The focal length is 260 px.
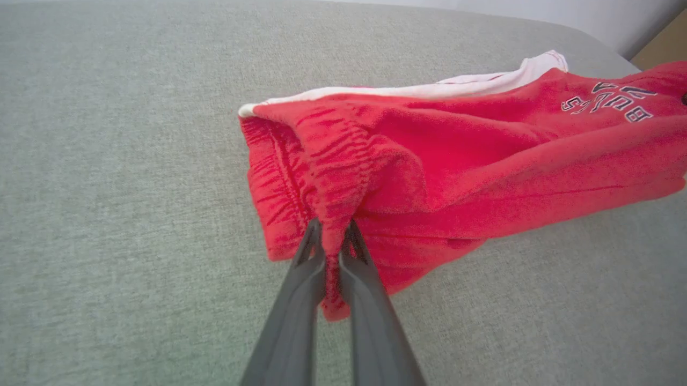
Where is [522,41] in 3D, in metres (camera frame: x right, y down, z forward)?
(0.224, -0.180, 0.321)

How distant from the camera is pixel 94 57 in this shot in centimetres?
18.7

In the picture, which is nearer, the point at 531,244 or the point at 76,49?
the point at 531,244

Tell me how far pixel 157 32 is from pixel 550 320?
34.0cm

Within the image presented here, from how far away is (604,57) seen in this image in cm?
36.2

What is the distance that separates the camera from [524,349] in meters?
0.13

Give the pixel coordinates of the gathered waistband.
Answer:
(327, 161)

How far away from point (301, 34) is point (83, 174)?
0.645 ft

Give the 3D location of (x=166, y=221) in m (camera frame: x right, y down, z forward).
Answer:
(-0.084, 0.017, 0.128)

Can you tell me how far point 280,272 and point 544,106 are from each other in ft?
0.71

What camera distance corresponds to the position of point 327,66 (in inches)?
8.41

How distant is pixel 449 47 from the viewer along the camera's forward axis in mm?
271

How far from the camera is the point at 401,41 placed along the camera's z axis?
0.866ft

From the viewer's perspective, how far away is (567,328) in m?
0.14

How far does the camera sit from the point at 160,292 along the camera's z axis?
0.11m

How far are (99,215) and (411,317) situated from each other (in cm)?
15.8

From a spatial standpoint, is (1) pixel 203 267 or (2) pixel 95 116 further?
(2) pixel 95 116

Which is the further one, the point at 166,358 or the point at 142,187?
the point at 142,187
